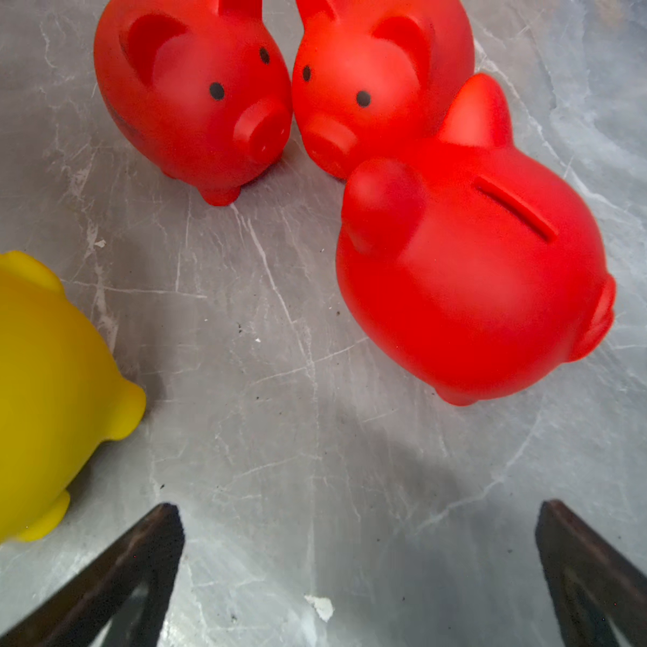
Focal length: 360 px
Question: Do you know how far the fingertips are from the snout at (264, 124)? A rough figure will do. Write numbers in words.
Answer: twenty centimetres

